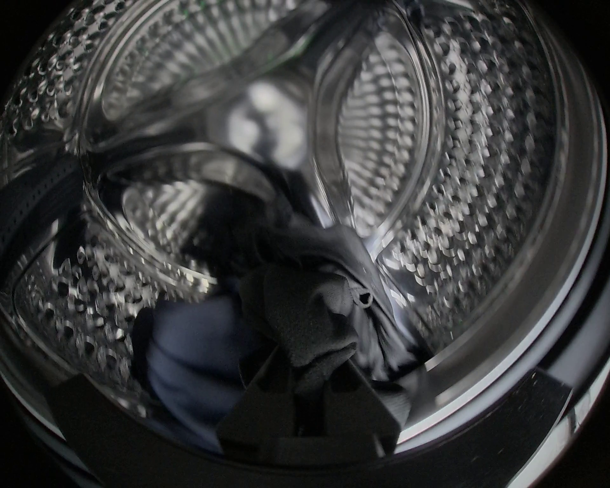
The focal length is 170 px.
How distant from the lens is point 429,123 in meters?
0.181

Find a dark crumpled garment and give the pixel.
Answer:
(305,311)

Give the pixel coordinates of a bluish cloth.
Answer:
(190, 356)

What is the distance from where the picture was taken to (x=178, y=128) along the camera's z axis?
12.2 centimetres
